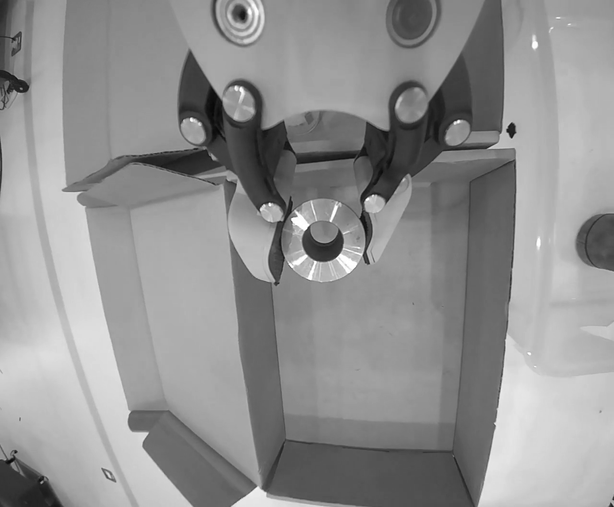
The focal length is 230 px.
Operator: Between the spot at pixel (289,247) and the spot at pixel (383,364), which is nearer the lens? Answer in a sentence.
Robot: The spot at pixel (289,247) is the nearer one.
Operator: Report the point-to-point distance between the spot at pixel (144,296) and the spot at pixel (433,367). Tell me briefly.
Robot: Just about 37.8 cm.
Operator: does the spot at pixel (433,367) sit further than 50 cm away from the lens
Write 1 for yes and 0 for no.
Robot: 0
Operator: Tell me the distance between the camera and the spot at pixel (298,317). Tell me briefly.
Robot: Depth: 26.0 cm.
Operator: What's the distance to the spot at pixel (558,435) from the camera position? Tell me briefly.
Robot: About 23.7 cm.
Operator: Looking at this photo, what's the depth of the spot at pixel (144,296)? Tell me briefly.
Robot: About 31.0 cm.
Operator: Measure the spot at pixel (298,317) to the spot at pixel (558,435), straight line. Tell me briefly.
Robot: About 33.2 cm apart.
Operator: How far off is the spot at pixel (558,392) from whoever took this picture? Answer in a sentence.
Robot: I'd estimate 23.1 cm.
